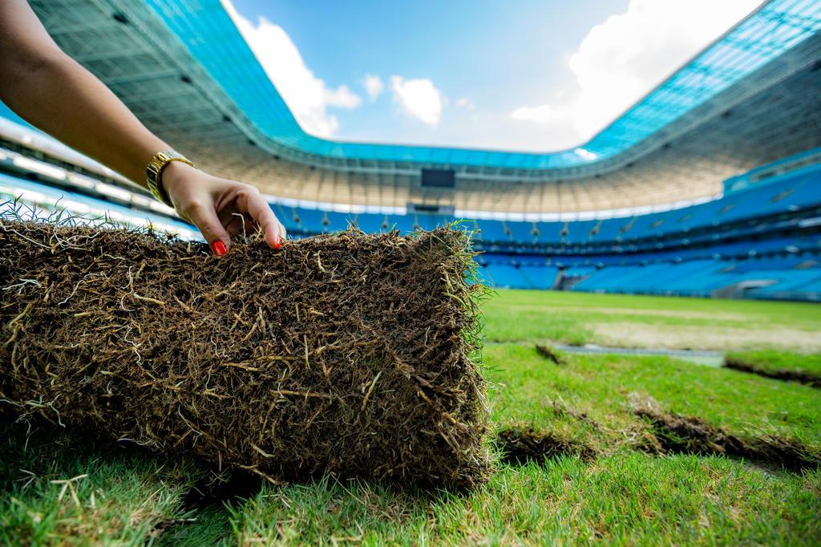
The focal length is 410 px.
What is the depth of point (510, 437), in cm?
46.8
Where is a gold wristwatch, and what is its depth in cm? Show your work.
Pixel: (158, 173)
Endpoints: (155, 197), (169, 150)
Size in pixels = sqrt((169 - 155)^2 + (197 - 150)^2) = 49 px
Real size ≈ 5.5 cm
Depth = focal length * real size / size in pixels = 410 * 5.5 / 49 = 46.0 cm
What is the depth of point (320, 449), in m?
0.360
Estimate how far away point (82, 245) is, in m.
0.426
